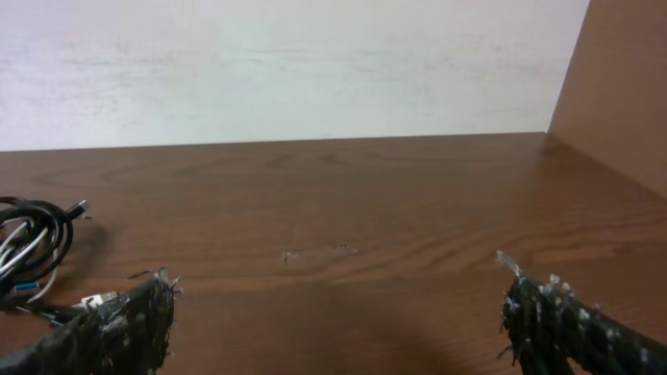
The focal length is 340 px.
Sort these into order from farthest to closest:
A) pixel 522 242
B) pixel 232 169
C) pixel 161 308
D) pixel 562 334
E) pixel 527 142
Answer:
pixel 527 142 → pixel 232 169 → pixel 522 242 → pixel 161 308 → pixel 562 334

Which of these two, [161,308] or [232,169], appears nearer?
[161,308]

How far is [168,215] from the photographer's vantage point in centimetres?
41.4

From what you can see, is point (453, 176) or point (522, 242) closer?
point (522, 242)

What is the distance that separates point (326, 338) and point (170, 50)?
0.479 meters

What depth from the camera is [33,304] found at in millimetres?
292

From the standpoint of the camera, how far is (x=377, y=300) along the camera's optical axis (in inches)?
12.25

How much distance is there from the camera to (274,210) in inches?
16.94

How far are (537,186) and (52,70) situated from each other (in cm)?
75.2

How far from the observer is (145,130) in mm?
577

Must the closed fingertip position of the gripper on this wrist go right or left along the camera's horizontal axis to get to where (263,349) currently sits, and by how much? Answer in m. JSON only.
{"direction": "left", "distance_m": 0.053}

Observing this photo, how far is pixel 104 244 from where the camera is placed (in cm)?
36.5

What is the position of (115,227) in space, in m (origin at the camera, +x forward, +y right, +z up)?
(0.389, -0.249, -0.049)

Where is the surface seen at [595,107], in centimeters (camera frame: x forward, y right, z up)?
(57.8, 45.8, 13.5)

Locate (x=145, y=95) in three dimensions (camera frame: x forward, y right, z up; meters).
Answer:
(0.547, -0.301, 0.147)

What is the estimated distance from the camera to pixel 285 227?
401 millimetres

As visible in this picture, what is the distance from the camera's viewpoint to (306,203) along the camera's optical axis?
1.465ft

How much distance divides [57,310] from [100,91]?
1.260 feet

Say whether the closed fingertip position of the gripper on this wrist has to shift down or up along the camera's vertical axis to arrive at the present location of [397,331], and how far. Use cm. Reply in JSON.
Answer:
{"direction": "down", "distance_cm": 8.8}

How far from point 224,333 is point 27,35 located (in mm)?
529

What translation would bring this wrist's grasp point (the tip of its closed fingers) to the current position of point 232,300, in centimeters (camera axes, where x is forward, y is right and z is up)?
(21.2, -8.8, -7.0)

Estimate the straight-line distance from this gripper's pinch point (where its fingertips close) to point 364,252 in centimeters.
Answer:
27.7

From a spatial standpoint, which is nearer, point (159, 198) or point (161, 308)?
point (161, 308)

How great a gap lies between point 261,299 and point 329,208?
6.32 inches

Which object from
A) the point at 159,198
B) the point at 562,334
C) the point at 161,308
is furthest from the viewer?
the point at 159,198

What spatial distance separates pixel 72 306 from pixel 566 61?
0.811m

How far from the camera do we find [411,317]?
0.296m
